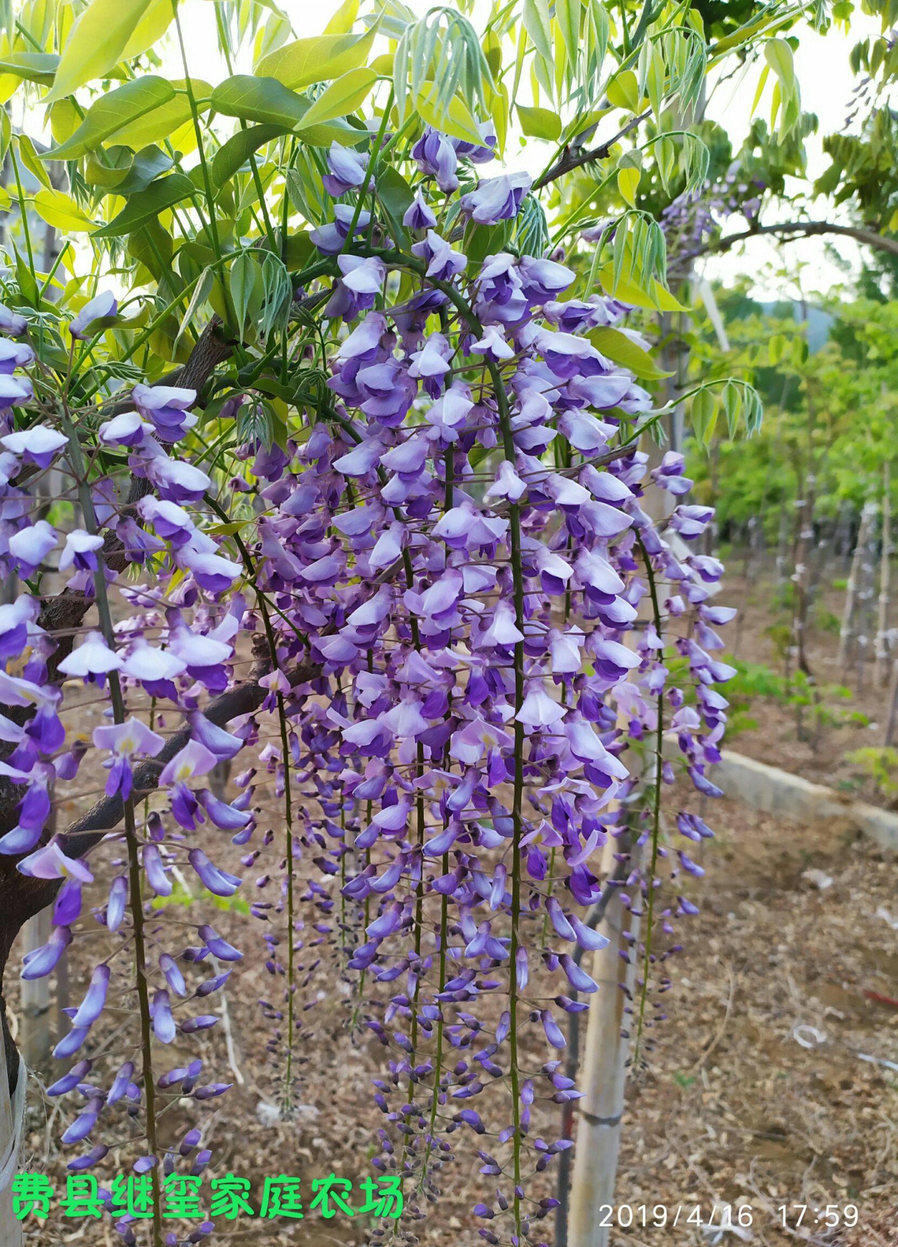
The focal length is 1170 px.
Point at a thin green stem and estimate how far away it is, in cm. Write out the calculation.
Position in the image: (656, 806)
Edge pixels: (638, 1060), (641, 536)
Apparent size = sqrt((641 - 638)**2 + (1060 - 536)**2) = 524 px
Physical size ~ 41.9 cm
Depth = focal length * physical size / apparent size = 1170 * 41.9 / 524 = 93.6 cm
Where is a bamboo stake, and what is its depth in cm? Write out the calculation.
Position in the image: (853, 584)
Edge pixels: (843, 673), (868, 499)
Apparent size = sqrt((868 - 843)**2 + (673 - 499)**2) = 176 px
Physical size ~ 61.5 cm
Depth = focal length * physical size / apparent size = 1170 * 61.5 / 176 = 408.8 cm
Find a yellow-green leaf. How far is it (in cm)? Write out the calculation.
Position in the image: (115, 115)
Edge pixels: (44, 158), (166, 80)
Apparent size = sqrt((166 - 44)**2 + (158 - 80)**2) = 145 px
Physical size ~ 7.6 cm
Depth = focal length * physical size / apparent size = 1170 * 7.6 / 145 = 61.3 cm
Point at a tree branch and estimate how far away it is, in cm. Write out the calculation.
Position in the image: (586, 153)
Edge pixels: (533, 185), (650, 116)
Apparent size = sqrt((650 - 533)**2 + (185 - 116)**2) = 136 px
Physical size ~ 9.6 cm
Depth = focal length * physical size / apparent size = 1170 * 9.6 / 136 = 82.6 cm
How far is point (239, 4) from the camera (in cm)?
74.6
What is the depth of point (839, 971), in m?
2.221
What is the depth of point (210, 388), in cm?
69.5
